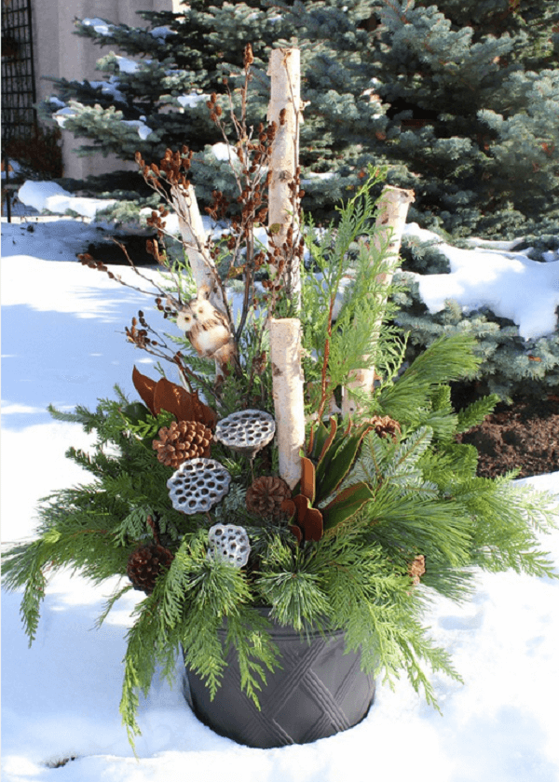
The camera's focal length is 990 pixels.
longest extent of the owl figurine at (207, 328) - 0.13 metres
the copper-colored leaf at (172, 399) width across - 0.05 metres
the owl figurine at (207, 328) width, estimated - 0.07 metres
the large pine cone at (183, 442) or the copper-colored leaf at (172, 399) larger - the copper-colored leaf
the white birch log at (284, 155) aperture needed - 0.05 metres
depth reading for the dried lotus seed pod at (197, 485) - 1.68 metres
object width the dried lotus seed pod at (197, 485) - 0.11 metres
